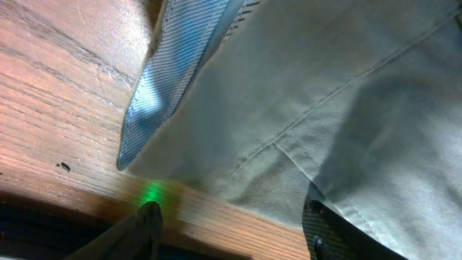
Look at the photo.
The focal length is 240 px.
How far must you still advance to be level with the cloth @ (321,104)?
1.0 cm
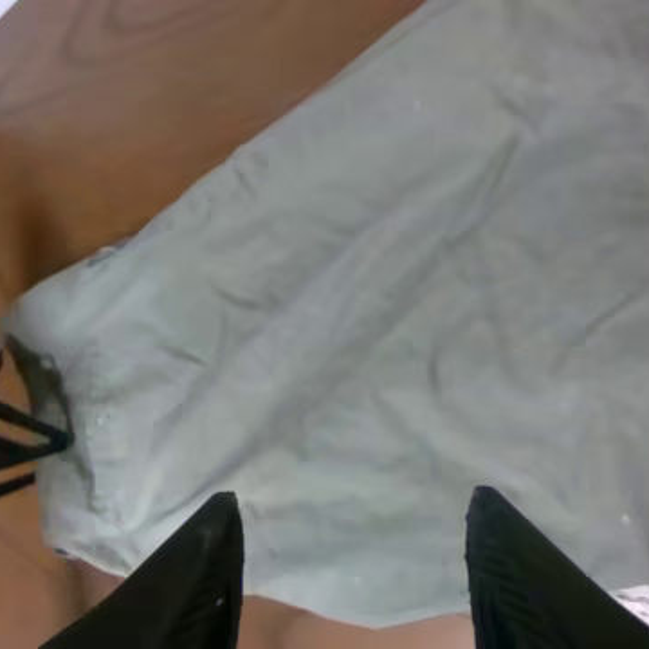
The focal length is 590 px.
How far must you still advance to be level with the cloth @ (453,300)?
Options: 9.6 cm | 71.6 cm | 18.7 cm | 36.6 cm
18.7 cm
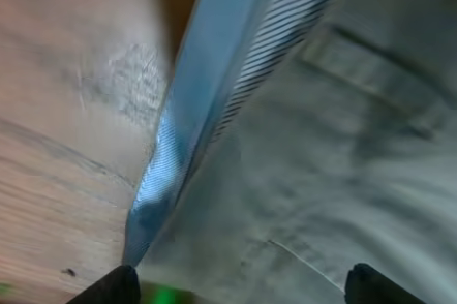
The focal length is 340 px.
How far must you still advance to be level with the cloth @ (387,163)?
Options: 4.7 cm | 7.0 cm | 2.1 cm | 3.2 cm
4.7 cm
